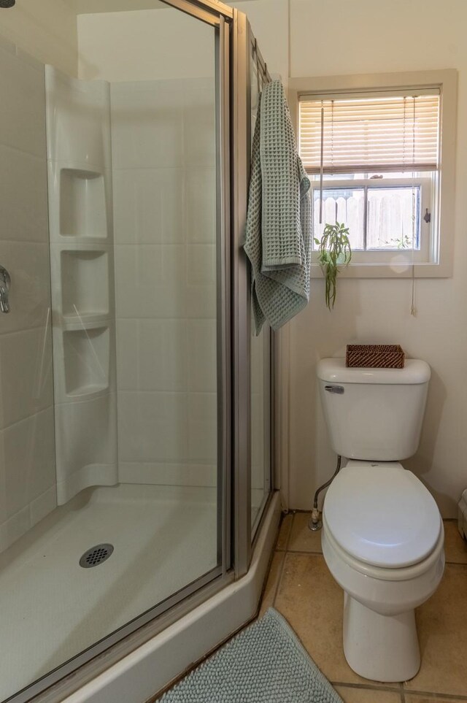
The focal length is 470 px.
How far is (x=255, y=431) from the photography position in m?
1.65

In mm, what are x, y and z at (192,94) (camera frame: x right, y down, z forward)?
(-152, -945, 1719)

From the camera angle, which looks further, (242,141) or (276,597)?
(276,597)

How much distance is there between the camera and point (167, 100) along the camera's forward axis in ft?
5.88

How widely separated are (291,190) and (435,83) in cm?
94

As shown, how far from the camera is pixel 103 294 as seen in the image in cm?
184

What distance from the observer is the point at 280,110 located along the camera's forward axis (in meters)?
1.38

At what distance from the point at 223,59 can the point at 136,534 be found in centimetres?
157

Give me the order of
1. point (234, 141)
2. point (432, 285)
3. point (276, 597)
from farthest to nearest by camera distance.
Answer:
point (432, 285) → point (276, 597) → point (234, 141)

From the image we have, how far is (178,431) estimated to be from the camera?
75.0 inches

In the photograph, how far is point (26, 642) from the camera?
3.99 feet

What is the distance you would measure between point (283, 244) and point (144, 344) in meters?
0.81

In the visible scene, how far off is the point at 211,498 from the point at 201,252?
83 centimetres

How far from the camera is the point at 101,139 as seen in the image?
1785 mm

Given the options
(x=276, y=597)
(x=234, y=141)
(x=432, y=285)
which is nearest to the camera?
(x=234, y=141)

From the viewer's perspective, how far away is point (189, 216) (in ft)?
5.69

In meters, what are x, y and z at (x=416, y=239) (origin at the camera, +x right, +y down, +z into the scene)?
(0.76, -0.46, 1.94)

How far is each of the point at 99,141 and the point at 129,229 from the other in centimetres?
34

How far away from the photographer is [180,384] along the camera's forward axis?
1.89 metres

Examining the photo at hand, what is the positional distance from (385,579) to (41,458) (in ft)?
3.97

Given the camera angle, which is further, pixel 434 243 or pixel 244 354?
pixel 434 243

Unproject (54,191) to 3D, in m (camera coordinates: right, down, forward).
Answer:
(-0.65, -0.58, 1.68)

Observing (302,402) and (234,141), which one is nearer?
(234,141)
